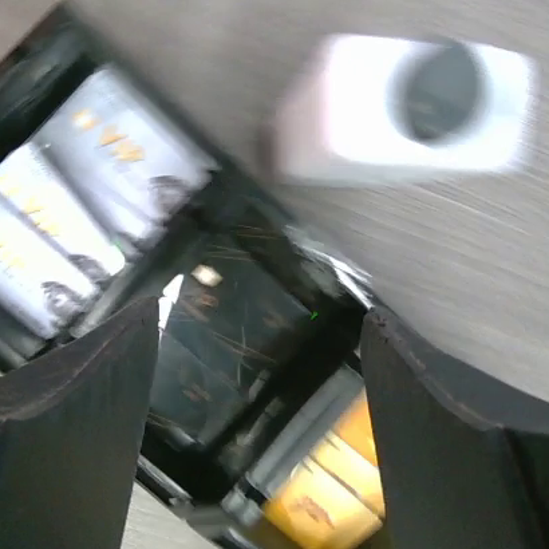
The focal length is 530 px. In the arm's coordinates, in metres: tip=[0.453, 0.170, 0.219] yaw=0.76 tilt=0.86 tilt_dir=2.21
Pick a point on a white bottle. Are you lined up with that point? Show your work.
White bottle: pixel (340, 131)
Spot straight below the gripper: (222, 273)
Offset right in the picture ≈ 0.037 m
Offset up in the picture ≈ 0.062 m
Picture right, in the arm's axes = (cos(yaw), sin(yaw)) = (cos(0.76), sin(0.76)) = (0.725, 0.689)
Picture up, in the arm's axes = (-sin(yaw), cos(yaw)) = (-0.689, 0.725)
Move = offset right · picture right + offset up · picture up = 0.037 · (0.725, 0.689) + 0.062 · (-0.689, 0.725) = (-0.016, 0.070) m
New position = tip + move = (0.453, 0.170) + (-0.016, 0.070) = (0.437, 0.240) m
Length of the move = √((-0.016)² + 0.070²) = 0.072 m
Lined up (within 0.02 m)? 0.072 ≥ 0.02, so no
